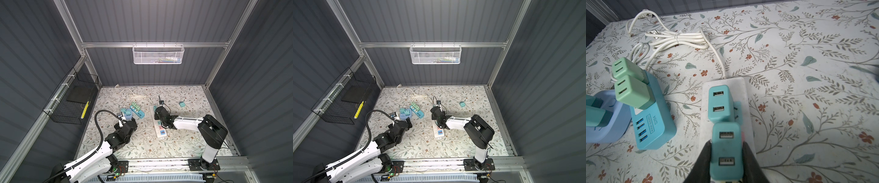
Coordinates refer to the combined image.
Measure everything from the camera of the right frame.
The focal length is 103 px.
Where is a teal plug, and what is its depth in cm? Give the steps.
Location: (726, 159)
Opposite edges: (711, 151), (741, 151)
Span in the image = 741 - 711 = 30 px
True span ≈ 2.4 cm
Distance from the camera = focal length · true span / span in the image = 103 · 2.4 / 30 = 8.2 cm
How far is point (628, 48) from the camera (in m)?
0.337
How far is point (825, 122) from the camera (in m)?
0.156
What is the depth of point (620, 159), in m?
0.185
